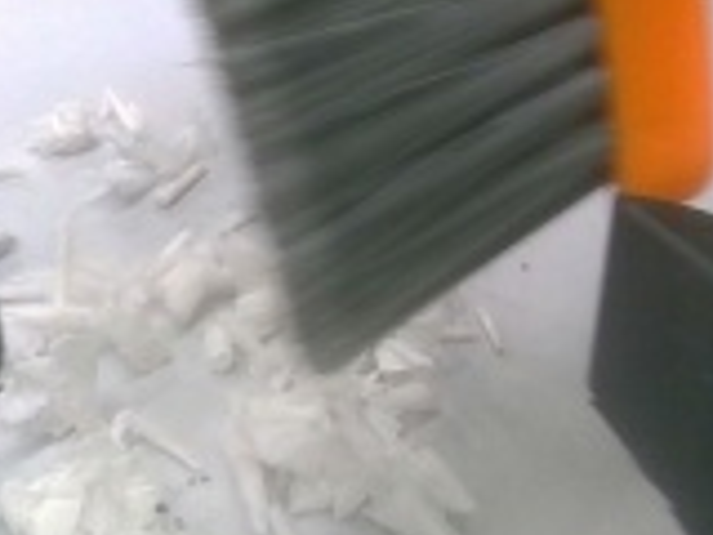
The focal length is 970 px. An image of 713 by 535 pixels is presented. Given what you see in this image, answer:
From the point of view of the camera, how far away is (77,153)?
0.325 m

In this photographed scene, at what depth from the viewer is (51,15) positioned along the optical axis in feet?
1.329

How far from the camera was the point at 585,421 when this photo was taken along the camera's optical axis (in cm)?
26.5

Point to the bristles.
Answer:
(394, 46)

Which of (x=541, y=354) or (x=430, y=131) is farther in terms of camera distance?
(x=541, y=354)

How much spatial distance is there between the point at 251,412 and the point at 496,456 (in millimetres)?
63

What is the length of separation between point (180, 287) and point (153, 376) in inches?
1.18

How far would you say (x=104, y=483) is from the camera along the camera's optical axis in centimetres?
21.2

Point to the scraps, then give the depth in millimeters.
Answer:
(193, 488), 224 millimeters

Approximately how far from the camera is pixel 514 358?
280 mm

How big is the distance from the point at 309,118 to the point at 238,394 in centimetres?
13.9

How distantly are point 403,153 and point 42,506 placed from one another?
12.7 cm

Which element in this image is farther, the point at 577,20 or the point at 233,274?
the point at 233,274

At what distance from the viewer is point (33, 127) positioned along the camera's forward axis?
0.333m

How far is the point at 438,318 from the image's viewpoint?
281 mm

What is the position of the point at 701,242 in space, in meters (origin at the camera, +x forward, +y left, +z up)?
(0.094, -0.031, 0.002)

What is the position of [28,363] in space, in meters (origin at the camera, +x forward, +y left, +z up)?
(0.237, 0.083, -0.024)

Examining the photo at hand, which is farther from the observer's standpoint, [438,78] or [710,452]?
[438,78]

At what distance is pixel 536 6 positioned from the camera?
5.12 inches
